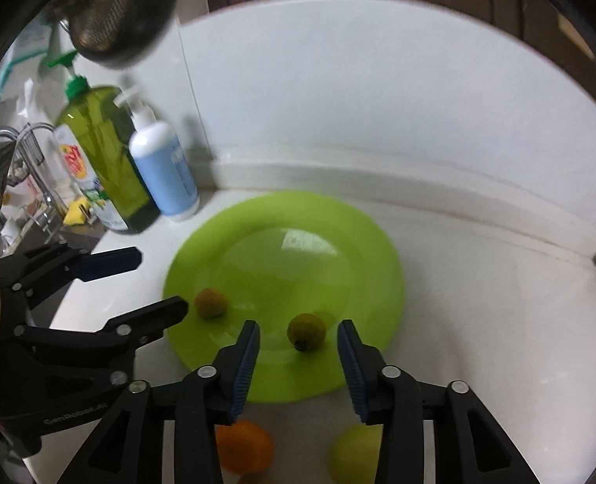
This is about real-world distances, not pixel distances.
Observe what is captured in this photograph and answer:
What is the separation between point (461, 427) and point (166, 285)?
0.241 m

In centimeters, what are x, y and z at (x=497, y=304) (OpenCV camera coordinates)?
(20.7, 6.0, 17.9)

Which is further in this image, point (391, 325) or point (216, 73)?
point (216, 73)

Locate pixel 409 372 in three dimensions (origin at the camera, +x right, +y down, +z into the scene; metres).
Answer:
(0.089, 0.101, 0.155)

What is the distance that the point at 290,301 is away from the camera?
204 millimetres

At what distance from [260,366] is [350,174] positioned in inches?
8.91

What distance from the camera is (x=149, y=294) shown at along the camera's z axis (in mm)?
225

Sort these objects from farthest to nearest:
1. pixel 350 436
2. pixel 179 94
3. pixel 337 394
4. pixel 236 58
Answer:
pixel 179 94, pixel 236 58, pixel 337 394, pixel 350 436

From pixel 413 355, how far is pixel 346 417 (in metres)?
0.074

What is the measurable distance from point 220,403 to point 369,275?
6.59 inches

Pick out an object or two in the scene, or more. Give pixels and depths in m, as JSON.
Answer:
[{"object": "small brown fruit", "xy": [211, 303], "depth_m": 0.184}, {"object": "lime-green plate", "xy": [287, 258], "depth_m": 0.235}, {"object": "dark stem", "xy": [300, 345], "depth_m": 0.156}]

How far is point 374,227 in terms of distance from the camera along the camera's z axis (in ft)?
0.762

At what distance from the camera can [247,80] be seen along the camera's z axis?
225mm

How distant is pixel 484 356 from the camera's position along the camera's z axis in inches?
5.84

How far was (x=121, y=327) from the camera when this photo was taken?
0.087m

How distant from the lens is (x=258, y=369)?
159 millimetres

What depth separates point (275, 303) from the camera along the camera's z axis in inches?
8.02

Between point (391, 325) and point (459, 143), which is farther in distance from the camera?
point (459, 143)
